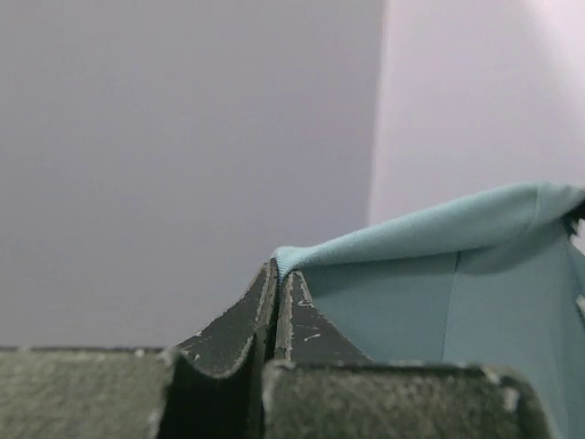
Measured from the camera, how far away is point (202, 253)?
0.84 meters

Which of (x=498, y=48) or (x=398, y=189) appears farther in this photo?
(x=398, y=189)

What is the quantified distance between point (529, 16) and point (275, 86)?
1.557 feet

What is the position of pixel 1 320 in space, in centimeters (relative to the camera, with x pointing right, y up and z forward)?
(-41.7, -14.6, 64.0)

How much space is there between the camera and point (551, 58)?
0.76 meters

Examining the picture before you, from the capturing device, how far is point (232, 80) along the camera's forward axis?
78.7cm

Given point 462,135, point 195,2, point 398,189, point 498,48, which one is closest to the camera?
point 195,2

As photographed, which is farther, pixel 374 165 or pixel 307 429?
pixel 374 165

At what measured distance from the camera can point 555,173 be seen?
29.81 inches

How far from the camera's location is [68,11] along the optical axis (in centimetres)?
60.0

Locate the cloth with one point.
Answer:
(485, 287)

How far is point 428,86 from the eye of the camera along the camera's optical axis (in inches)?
37.44

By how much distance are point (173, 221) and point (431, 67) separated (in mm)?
621

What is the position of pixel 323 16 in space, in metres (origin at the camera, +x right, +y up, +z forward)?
(0.061, 0.403, 0.883)

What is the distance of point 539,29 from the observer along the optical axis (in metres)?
0.77

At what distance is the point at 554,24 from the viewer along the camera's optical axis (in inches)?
29.66

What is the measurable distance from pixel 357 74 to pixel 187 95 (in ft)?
1.35

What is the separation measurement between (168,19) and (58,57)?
175 millimetres
